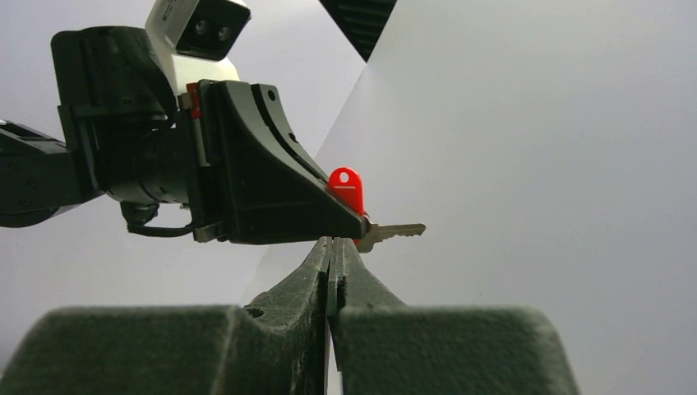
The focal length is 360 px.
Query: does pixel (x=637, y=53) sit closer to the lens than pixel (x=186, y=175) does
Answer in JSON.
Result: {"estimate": false}
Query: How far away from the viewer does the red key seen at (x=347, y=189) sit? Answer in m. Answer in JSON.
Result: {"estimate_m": 0.219}
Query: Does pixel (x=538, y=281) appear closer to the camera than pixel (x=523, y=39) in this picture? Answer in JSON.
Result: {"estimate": true}
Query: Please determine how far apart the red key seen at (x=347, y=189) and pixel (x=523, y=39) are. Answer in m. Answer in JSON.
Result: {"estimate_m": 0.793}
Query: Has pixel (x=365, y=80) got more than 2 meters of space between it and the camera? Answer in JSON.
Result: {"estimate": false}
